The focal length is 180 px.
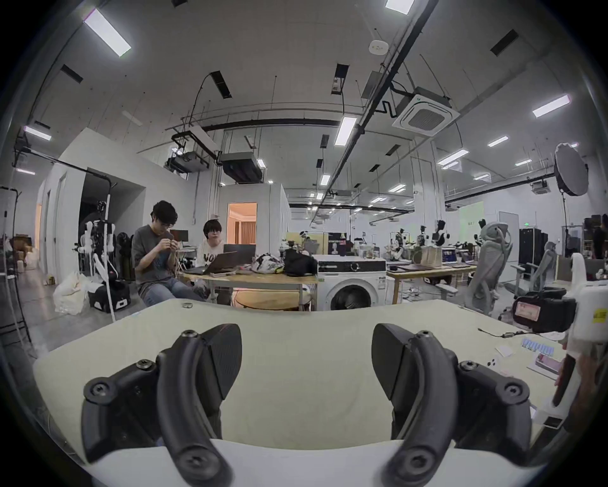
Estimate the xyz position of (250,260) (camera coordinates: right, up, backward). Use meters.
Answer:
(-0.474, -0.148, -1.556)

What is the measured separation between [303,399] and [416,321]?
2.469 ft

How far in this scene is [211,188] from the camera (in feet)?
18.144

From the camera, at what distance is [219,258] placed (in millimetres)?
1191

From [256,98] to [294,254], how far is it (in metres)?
5.391

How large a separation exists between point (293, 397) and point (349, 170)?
9742mm

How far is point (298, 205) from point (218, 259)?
7493 millimetres

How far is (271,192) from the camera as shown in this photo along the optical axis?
6246mm

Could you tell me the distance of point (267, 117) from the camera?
4883mm

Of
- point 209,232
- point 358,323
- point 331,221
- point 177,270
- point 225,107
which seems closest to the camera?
point 358,323

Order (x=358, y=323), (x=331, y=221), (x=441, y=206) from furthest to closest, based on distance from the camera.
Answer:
(x=331, y=221)
(x=441, y=206)
(x=358, y=323)

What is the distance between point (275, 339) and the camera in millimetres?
690

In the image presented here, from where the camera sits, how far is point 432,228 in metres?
5.454

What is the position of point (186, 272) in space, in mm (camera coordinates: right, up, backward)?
(-882, -212, -1153)

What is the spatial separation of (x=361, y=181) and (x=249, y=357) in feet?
31.690

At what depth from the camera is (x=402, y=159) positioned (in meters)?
5.792

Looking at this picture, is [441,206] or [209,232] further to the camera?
[441,206]

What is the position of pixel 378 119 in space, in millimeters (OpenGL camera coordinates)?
(2548, 4269, -4907)

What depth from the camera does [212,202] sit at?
561.5 cm

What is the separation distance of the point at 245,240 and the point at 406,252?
603.2 centimetres

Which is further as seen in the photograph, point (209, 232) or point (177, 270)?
point (209, 232)

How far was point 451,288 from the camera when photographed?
3.588ft
